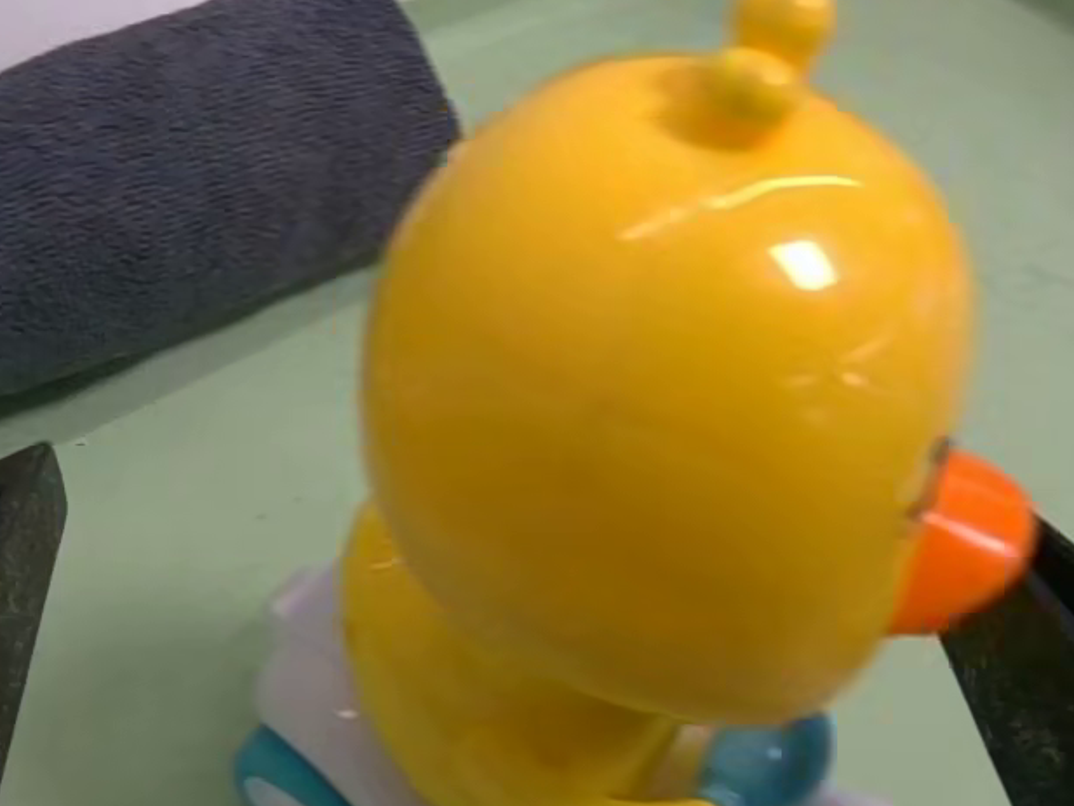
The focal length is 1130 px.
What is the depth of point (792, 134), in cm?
8.0
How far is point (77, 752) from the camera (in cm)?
17.0
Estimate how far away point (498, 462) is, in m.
0.085
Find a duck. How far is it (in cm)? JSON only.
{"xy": [681, 509], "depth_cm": 8.1}
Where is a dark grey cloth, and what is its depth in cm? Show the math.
Location: (178, 169)
Edge pixels: (68, 46), (189, 334)
Span in the image = √((189 - 68)² + (334 - 46)²) = 312 px
Physical span ≈ 5.4 cm
Distance = focal length × physical span / span in the image = 1130 × 5.4 / 312 = 19.6 cm
